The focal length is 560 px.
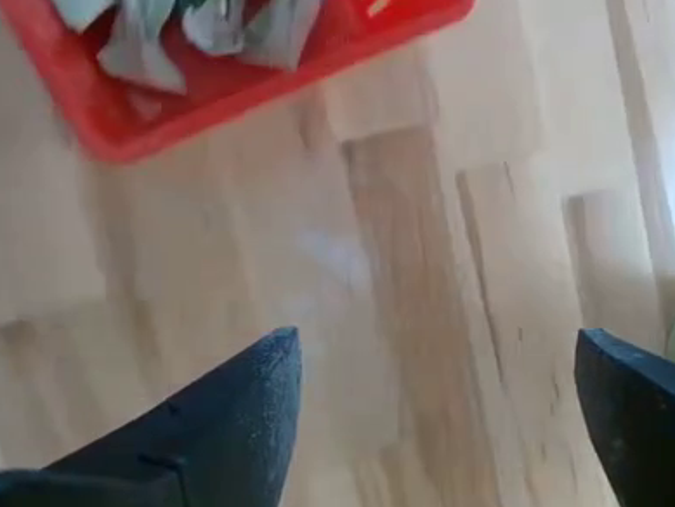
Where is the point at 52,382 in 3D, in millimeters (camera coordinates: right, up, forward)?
(-91, -42, 190)

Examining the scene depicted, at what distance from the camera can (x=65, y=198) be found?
188mm

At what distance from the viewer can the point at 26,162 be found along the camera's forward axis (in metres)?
0.18

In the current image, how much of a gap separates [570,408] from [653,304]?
65 millimetres

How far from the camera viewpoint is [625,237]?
0.809 feet

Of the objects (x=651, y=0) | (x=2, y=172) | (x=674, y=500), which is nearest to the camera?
(x=674, y=500)

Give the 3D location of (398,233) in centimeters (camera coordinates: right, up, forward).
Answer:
(2.4, 0.8, 21.8)

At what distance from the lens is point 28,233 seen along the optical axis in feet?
0.61

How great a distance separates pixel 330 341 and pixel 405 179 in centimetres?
6.8

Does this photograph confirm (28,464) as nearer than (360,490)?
Yes

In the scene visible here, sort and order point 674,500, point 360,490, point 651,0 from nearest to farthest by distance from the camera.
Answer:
1. point 674,500
2. point 360,490
3. point 651,0

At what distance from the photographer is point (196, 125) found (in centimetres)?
14.4

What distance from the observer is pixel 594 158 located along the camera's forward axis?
24.0 centimetres

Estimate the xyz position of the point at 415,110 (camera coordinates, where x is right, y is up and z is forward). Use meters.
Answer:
(0.031, 0.056, 0.218)

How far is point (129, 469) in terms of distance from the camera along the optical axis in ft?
0.20

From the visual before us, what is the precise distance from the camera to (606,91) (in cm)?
24.0

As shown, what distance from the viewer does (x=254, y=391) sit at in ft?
0.27

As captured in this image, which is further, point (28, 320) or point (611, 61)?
point (611, 61)

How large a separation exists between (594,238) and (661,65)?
88mm

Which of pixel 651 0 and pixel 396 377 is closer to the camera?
pixel 396 377

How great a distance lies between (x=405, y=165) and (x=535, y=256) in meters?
0.07

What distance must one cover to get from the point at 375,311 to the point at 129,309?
8.7 cm

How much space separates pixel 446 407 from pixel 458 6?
151mm
